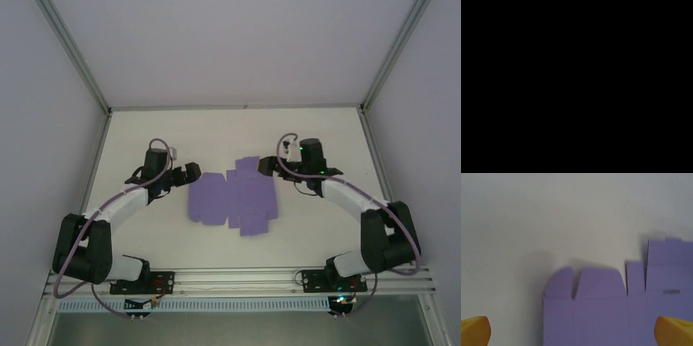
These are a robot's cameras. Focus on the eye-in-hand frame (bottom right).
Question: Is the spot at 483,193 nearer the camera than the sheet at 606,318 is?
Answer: Yes.

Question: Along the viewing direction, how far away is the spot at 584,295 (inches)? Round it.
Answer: 8 inches, roughly.

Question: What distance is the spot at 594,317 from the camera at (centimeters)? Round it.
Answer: The spot at 594,317 sits about 20 centimeters away.

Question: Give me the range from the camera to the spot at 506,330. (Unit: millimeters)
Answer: 154 millimeters or so.

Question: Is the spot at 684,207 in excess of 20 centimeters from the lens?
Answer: Yes.

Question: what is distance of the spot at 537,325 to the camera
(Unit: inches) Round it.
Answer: The spot at 537,325 sits about 7 inches away.

